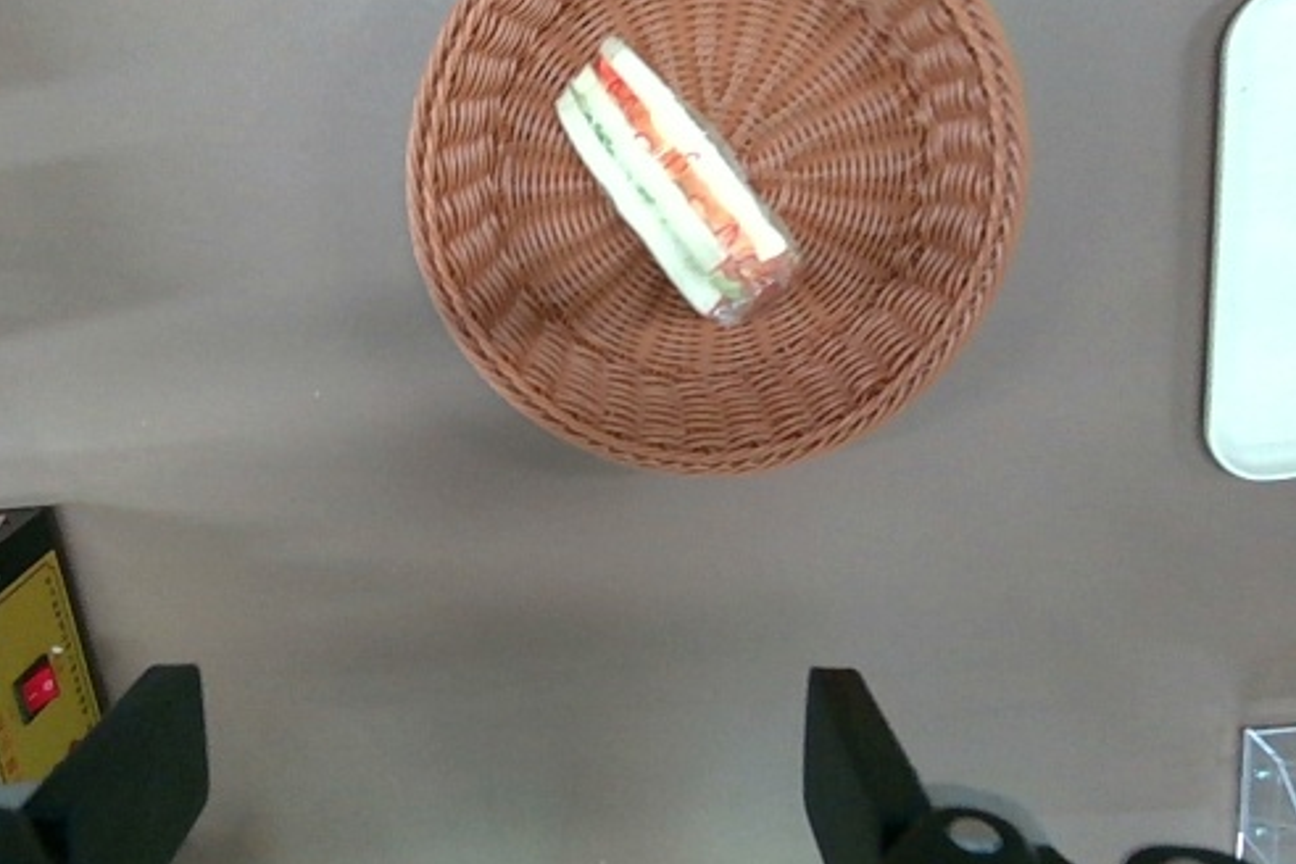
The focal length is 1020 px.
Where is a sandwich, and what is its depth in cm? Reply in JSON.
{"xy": [675, 183], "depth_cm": 44.2}
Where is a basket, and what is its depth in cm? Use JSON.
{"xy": [533, 317], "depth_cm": 54.2}
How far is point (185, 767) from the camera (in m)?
0.143
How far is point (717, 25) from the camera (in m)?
0.505
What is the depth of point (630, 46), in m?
0.511
